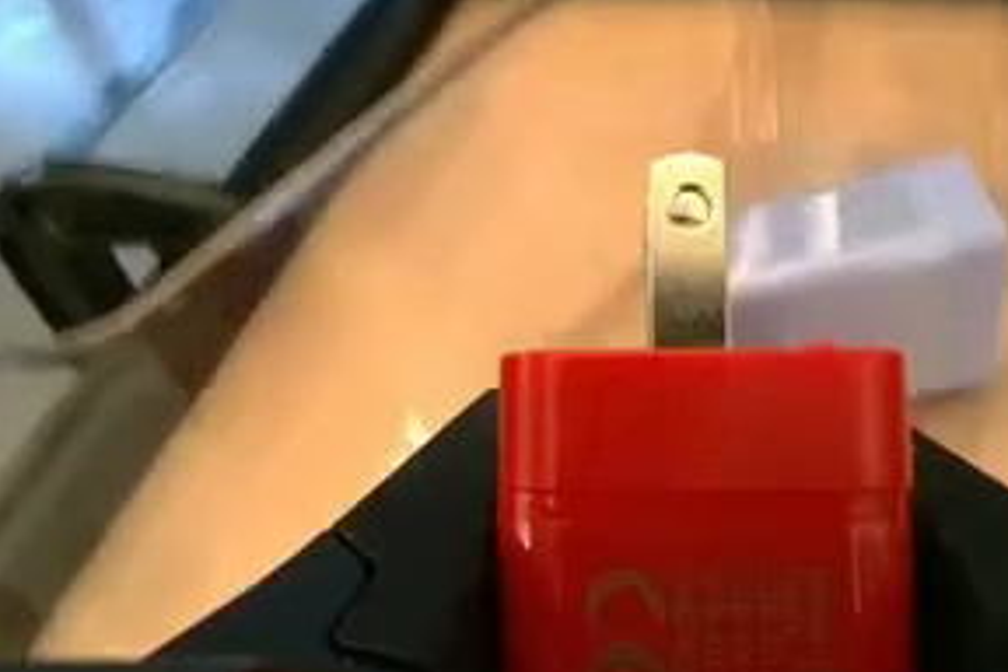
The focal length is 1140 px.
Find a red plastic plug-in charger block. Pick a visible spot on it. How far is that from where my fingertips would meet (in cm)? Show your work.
Where the fingertips would meet: pixel (668, 443), depth ≈ 11.0 cm
Red plastic plug-in charger block: pixel (705, 463), depth ≈ 7.2 cm
Forward = object depth - fingertip depth = 7.2 - 11.0 = -3.8 cm
Right of the fingertips ≈ -0.1 cm
Down from the fingertips ≈ -0.5 cm
Distance = sqrt(forward^2 + right^2 + down^2) = sqrt((-3.8)^2 + (-0.1)^2 + (-0.5)^2) = 3.8 cm
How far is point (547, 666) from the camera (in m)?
0.07
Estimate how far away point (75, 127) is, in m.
1.94
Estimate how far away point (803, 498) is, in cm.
7.1
